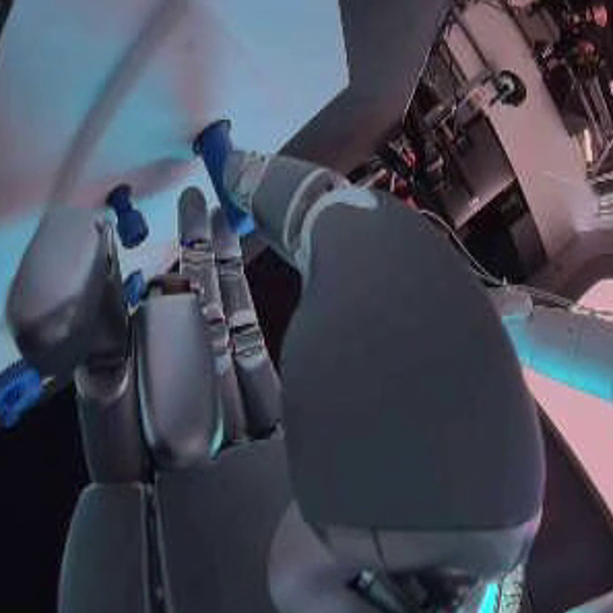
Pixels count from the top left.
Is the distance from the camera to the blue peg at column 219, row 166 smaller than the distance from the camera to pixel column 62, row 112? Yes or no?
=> no
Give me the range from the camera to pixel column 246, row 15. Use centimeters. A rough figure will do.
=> Somewhere near 8 cm.
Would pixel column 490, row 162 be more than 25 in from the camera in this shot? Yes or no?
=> yes
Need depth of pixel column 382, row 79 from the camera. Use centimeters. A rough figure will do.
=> Looks like 23 cm.
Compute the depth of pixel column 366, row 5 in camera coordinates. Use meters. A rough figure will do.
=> It's roughly 0.11 m from the lens.
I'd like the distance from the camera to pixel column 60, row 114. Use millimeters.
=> 54 mm from the camera.
